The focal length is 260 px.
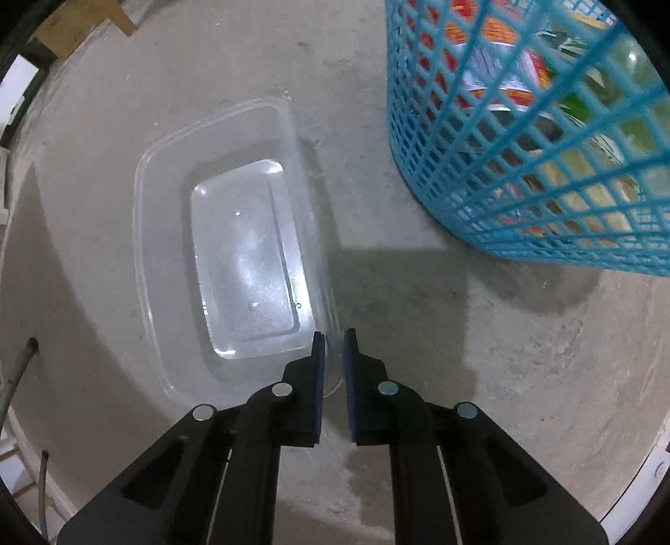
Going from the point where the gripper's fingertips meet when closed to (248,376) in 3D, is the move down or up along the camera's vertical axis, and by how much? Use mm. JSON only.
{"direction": "down", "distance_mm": 28}

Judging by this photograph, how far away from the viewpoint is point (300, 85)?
0.163 metres

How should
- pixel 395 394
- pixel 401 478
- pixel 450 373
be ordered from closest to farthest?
1. pixel 401 478
2. pixel 395 394
3. pixel 450 373

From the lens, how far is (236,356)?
15.4 cm

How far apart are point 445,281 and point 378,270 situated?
44 millimetres

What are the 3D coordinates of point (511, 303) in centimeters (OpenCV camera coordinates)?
(12.9, 1.9, 15.2)

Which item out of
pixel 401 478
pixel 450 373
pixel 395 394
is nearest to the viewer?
pixel 401 478

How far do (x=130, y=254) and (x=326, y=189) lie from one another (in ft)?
0.559

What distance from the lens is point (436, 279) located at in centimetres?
15.3

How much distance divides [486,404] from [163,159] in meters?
0.322

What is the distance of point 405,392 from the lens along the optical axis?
0.243 feet

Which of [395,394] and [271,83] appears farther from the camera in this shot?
[271,83]

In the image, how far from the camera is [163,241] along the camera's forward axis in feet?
0.526

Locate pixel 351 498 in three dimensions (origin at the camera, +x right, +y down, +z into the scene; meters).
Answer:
(0.016, 0.182, 0.153)

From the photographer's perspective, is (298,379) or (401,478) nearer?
(401,478)

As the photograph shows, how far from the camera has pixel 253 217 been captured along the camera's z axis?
155mm

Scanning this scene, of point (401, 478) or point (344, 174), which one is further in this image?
point (344, 174)

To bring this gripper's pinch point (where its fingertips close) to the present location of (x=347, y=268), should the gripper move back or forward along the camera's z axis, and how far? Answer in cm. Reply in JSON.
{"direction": "forward", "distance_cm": 2.6}

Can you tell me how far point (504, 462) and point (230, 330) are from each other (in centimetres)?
15.8

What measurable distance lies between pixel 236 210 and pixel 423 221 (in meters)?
0.121

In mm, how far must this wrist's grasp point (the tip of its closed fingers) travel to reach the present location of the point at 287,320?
37

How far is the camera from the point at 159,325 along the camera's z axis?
158 mm

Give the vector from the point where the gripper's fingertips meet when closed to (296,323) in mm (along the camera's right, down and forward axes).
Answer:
(-22, -9, 22)

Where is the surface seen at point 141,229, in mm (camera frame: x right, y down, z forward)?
(-155, -38, 165)

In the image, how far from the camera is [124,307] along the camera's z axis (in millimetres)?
167

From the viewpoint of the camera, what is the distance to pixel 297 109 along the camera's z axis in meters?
0.163

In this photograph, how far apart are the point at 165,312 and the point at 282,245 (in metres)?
0.101
